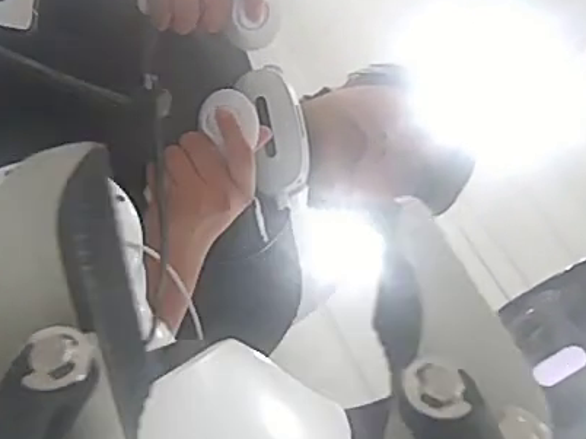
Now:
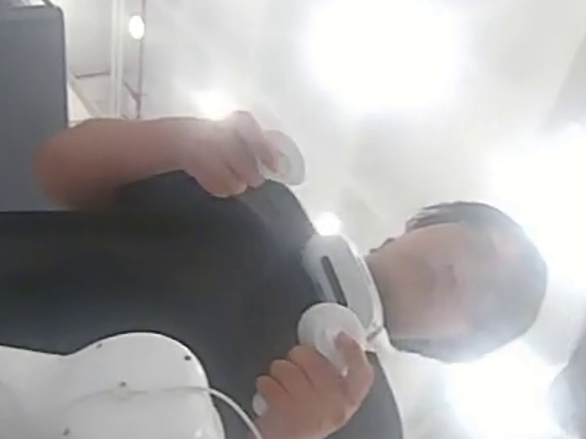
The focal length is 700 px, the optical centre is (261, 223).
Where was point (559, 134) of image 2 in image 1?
[465, 5]
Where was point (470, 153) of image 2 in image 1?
out of view
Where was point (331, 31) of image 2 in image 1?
out of view
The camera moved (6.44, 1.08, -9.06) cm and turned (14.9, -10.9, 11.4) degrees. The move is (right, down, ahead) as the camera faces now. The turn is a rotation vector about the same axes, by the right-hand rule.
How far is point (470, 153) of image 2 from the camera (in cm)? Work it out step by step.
In image 1: out of view, so can't triangulate
Depth ≈ 632.9 cm
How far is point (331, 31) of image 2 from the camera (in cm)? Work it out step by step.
In image 1: out of view, so can't triangulate
Depth ≈ 701.4 cm
